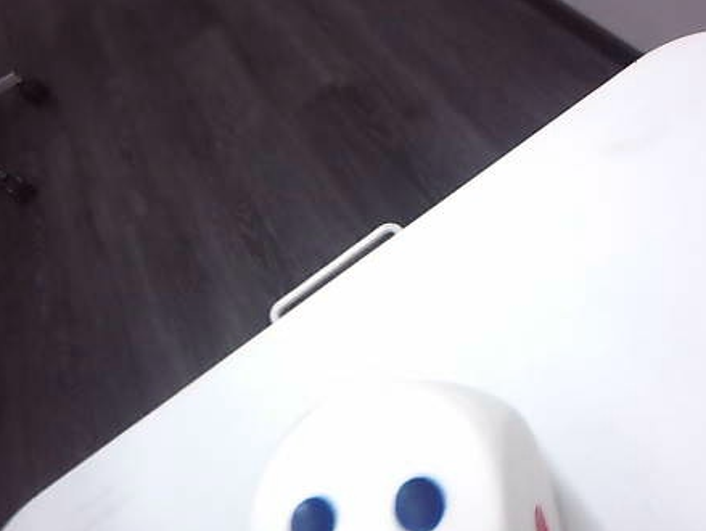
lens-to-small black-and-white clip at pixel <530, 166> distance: Not in this picture
deeper object, the dark wooden floor at pixel <216, 103> vs the surface at <332, 385>: The dark wooden floor at pixel <216, 103>
